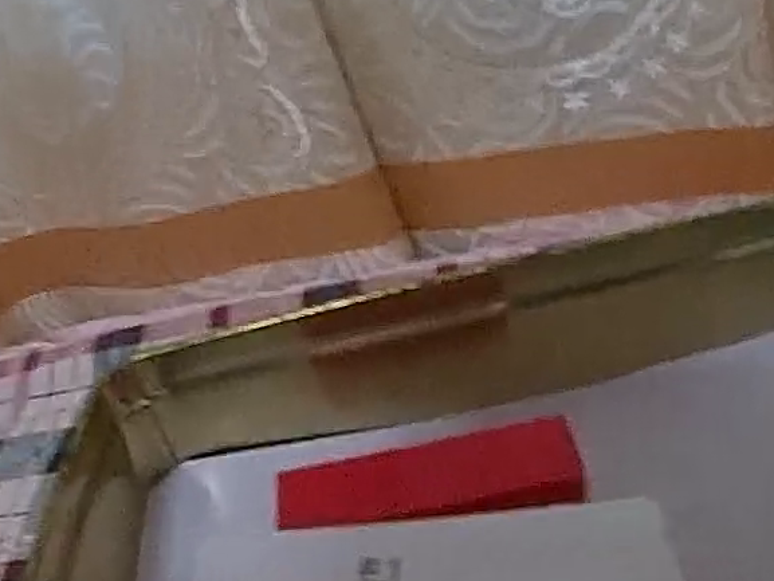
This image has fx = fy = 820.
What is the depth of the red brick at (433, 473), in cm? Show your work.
Real size ≈ 6.3 cm
Edge pixels: (276, 491), (580, 457)
Apparent size = sqrt((580 - 276)^2 + (491 - 457)^2) = 306 px
Depth = focal length * real size / apparent size = 820 * 6.3 / 306 = 16.9 cm
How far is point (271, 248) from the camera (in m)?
0.311
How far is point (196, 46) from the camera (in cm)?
25.8
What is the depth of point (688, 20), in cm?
25.8
